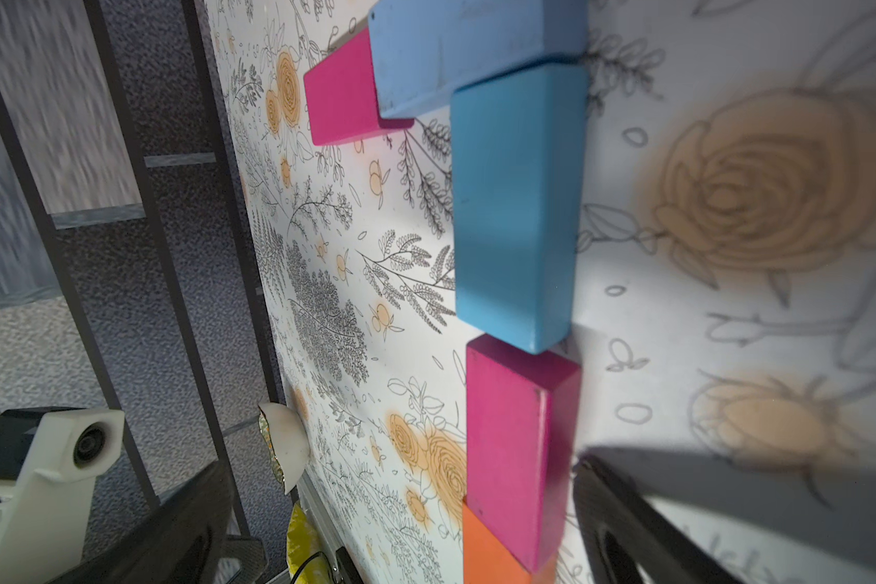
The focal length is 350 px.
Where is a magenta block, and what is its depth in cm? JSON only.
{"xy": [524, 389], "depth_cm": 9.2}
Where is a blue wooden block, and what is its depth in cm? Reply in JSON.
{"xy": [516, 116], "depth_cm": 7.7}
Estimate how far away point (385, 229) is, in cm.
16.0
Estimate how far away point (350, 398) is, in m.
0.254
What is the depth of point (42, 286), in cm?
36.7
